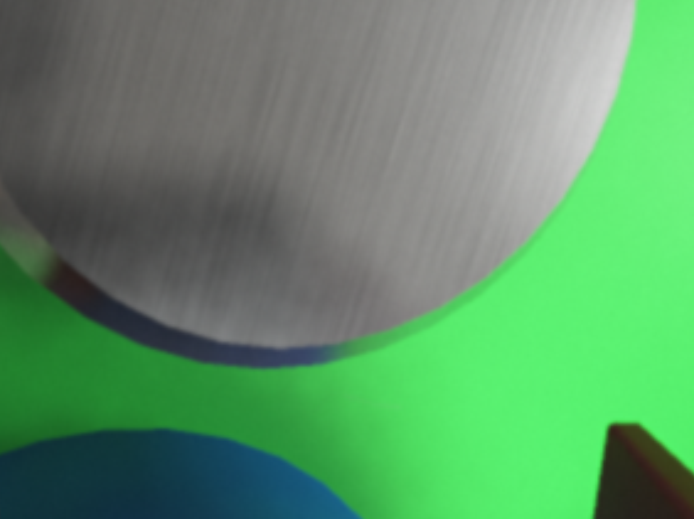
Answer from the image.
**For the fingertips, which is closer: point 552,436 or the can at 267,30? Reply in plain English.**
For point 552,436 versus the can at 267,30, the item nearer the tool tip is the can at 267,30.

